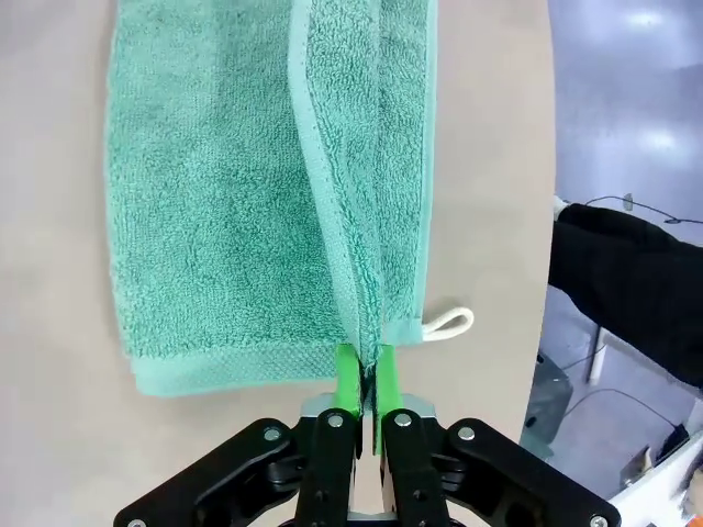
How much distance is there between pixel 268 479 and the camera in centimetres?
9.5

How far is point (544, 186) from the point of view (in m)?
0.231

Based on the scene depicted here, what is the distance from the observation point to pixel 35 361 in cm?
17.3

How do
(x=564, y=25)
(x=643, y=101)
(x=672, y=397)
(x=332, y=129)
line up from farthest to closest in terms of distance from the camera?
(x=672, y=397)
(x=643, y=101)
(x=564, y=25)
(x=332, y=129)

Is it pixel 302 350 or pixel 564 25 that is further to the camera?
pixel 564 25

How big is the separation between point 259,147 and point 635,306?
664mm

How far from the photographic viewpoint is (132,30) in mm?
142

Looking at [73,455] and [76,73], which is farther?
[73,455]

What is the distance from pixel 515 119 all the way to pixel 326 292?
152 mm

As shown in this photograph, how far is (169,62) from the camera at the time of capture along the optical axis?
153mm

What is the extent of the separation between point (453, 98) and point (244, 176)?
11.9 cm

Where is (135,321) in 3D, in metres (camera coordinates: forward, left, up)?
(0.170, 0.104, -0.024)

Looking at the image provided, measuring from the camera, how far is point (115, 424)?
196mm

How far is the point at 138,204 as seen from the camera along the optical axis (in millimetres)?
163

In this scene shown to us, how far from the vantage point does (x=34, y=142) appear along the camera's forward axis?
147 millimetres

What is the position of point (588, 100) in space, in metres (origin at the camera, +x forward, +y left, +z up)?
(1.232, -0.894, 0.653)

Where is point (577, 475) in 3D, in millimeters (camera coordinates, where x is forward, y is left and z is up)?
(1881, -1331, -1216)

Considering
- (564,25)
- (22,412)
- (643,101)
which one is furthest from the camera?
(643,101)

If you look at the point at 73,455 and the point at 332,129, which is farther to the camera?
the point at 73,455

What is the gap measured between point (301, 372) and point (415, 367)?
81 mm

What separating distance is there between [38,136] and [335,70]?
0.153 meters

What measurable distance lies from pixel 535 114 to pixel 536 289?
0.115 m

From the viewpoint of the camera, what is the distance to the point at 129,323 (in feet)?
0.557
